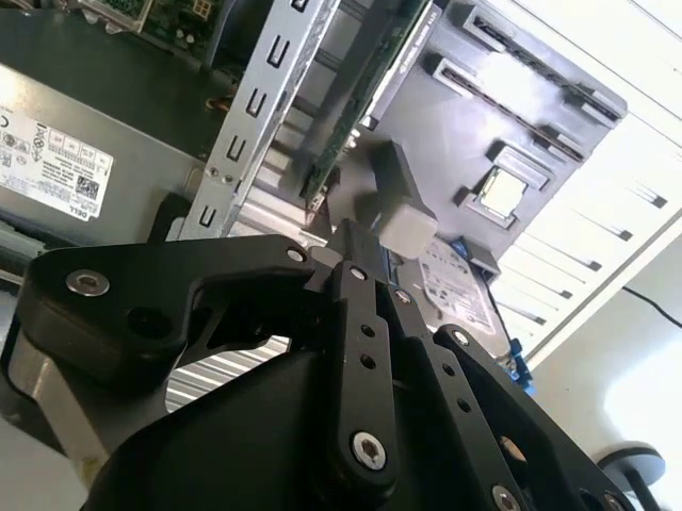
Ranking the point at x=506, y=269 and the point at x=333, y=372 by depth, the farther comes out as the point at x=506, y=269.
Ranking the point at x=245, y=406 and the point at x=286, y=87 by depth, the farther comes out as the point at x=286, y=87.
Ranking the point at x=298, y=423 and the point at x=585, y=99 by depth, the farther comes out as the point at x=585, y=99.
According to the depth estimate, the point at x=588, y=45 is 31 cm from the camera.
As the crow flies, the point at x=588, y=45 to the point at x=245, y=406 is 37 cm.
